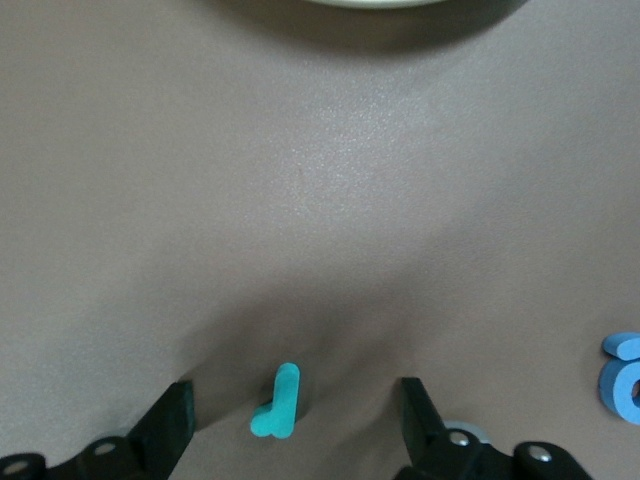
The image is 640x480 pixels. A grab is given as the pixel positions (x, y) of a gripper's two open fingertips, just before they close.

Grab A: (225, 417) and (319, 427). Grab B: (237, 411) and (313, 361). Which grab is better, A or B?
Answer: A

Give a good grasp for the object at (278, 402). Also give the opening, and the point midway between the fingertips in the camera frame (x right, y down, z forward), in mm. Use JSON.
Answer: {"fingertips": [[234, 390], [319, 409]], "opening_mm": 33, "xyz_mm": [-17, 59, 146]}

